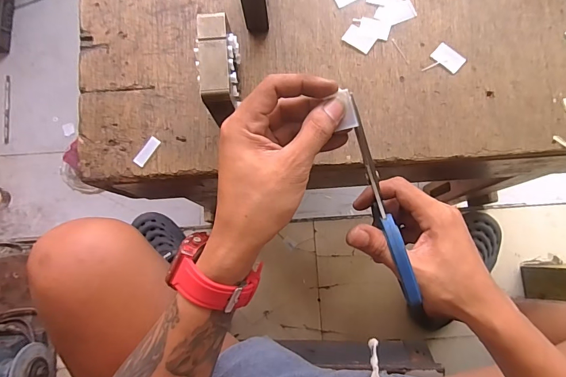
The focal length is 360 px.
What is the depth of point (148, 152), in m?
0.346
